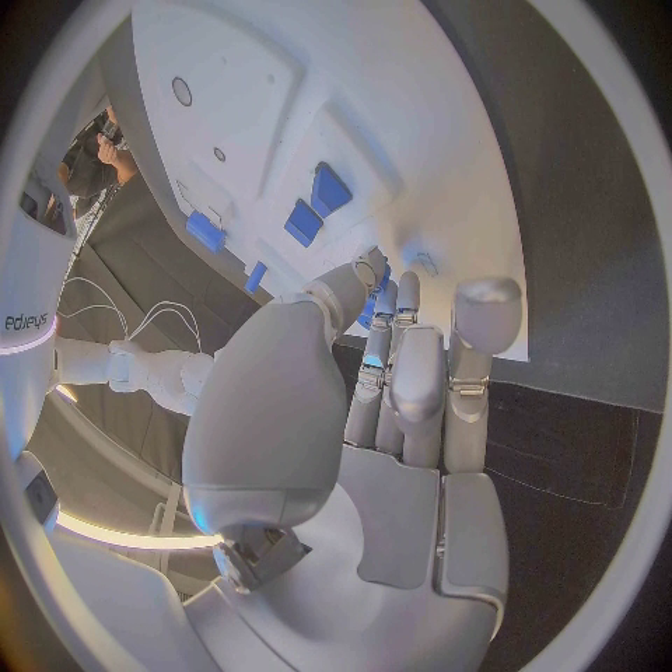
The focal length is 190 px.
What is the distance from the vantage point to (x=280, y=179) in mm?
121

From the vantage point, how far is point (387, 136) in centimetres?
6.8

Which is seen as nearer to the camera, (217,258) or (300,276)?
(300,276)

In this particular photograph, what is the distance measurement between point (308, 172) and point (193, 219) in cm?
26.1

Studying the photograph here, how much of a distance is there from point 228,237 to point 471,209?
34.0cm

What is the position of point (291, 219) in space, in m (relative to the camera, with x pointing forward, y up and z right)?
(0.118, 0.064, -0.032)

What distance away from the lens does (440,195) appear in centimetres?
7.8

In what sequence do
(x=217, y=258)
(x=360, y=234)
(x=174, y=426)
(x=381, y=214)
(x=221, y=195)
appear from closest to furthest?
(x=381, y=214) → (x=360, y=234) → (x=221, y=195) → (x=217, y=258) → (x=174, y=426)

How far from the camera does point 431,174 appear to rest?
0.07 metres

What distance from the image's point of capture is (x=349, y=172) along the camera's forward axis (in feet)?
0.28

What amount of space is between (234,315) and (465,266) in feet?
5.53

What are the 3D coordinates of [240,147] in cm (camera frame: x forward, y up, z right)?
(9.8, 10.6, -6.9)

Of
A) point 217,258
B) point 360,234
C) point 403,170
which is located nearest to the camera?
point 403,170

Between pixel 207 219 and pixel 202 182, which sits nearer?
pixel 202 182

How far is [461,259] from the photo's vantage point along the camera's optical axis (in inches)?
3.94

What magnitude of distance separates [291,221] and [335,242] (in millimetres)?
49

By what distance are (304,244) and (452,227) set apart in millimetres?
99

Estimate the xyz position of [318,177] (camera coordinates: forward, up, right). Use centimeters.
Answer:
(8.8, 6.9, -1.1)

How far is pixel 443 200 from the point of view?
0.08 m

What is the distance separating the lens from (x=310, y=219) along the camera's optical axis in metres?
0.12

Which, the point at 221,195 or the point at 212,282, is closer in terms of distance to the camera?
the point at 221,195

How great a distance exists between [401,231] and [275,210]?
0.11 m

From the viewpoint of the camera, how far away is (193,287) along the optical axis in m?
1.27
